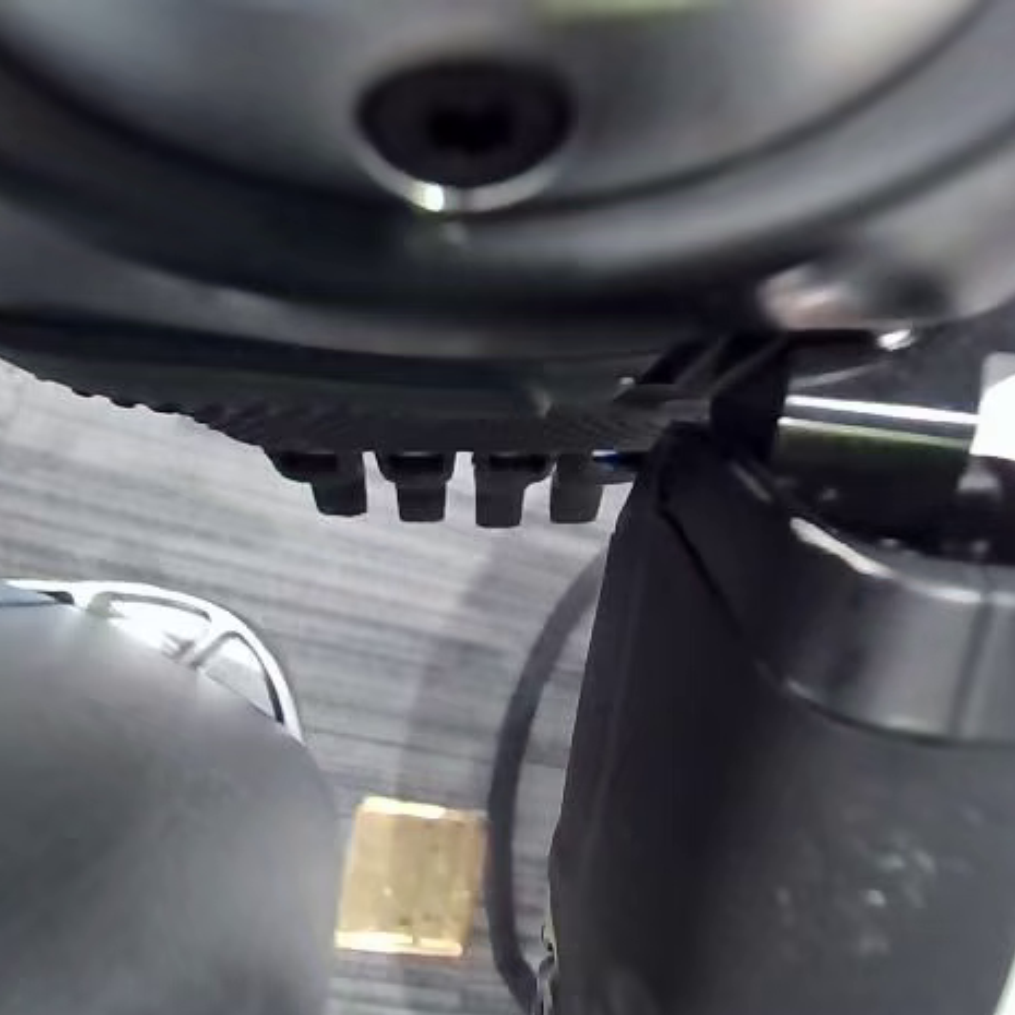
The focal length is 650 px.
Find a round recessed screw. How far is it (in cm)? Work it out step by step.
Position in the image: (461, 110)
Edge pixels: (363, 125), (566, 125)
Span in the image = 566 - 363 = 203 px
Real span ~ 1.3 cm
Distance from the camera = focal length * real span / span in the image = 650 * 1.3 / 203 = 4.2 cm
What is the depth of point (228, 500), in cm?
57.3
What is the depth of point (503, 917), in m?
0.604
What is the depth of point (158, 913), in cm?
12.2
